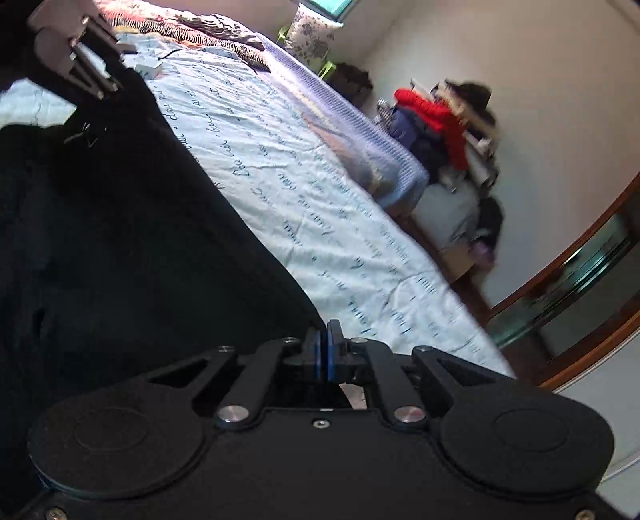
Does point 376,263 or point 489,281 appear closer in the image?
point 376,263

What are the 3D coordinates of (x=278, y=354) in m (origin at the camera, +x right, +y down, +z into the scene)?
(-0.014, 0.028, 0.087)

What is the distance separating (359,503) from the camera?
0.035m

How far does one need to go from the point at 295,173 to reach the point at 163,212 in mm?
276

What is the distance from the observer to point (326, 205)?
1.412ft

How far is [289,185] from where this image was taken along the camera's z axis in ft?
1.313

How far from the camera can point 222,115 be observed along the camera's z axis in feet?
1.378

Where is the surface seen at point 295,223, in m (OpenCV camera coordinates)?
(-0.033, -0.044, 0.350)

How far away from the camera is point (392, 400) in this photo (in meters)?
0.061

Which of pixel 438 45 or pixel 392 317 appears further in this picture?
pixel 438 45

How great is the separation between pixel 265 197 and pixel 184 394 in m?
0.310

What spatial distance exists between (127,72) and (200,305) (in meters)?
0.203

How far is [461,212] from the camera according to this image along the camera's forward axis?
1.803 meters

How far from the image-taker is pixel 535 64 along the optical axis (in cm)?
157.5

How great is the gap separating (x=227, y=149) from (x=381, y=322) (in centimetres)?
29.6

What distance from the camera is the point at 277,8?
165.9 centimetres

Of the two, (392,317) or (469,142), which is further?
(469,142)

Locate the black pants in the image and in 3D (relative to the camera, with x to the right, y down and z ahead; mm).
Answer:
(119, 208), at (-152, -39, 182)
